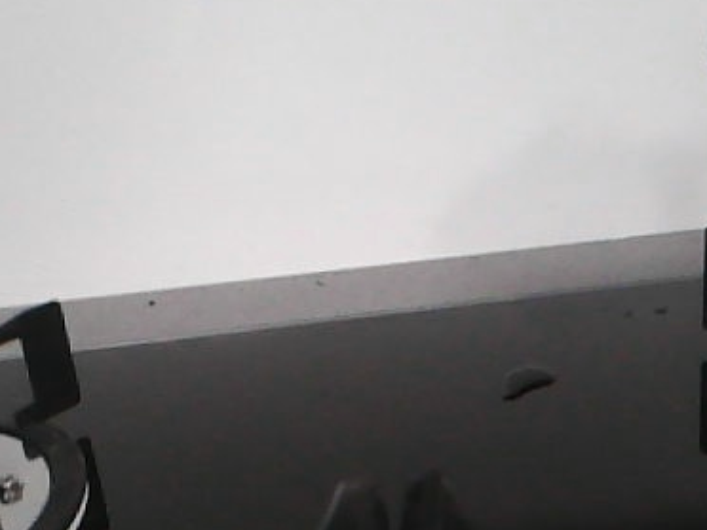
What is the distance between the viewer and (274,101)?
0.557 meters

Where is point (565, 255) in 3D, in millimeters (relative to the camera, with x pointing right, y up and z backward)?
(131, 6, -572)

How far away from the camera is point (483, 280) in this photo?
21.65 inches

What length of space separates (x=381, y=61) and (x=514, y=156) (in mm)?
102

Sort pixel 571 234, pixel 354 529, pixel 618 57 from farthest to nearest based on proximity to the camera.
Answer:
pixel 571 234
pixel 618 57
pixel 354 529

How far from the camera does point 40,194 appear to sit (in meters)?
0.568

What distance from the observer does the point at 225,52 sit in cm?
54.5

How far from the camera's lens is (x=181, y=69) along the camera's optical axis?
1.794 feet

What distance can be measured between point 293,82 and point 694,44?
0.792 feet

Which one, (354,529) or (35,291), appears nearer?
(354,529)

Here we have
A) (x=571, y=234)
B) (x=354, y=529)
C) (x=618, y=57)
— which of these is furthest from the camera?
(x=571, y=234)

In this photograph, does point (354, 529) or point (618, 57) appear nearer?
point (354, 529)

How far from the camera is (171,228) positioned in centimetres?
58.1

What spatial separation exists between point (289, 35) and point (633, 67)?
20.7cm

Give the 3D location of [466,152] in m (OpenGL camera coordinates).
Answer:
(0.070, 0.069, -0.576)

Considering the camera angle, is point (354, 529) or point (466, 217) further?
point (466, 217)

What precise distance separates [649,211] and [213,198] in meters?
0.276

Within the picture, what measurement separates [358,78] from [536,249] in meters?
0.156

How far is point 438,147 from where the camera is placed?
57.3cm

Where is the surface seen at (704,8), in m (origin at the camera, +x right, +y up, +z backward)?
(0.208, 0.152, -0.554)

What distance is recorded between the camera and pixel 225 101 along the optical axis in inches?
21.85

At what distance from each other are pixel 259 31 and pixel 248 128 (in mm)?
56

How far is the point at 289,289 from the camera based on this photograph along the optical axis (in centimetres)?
56.8
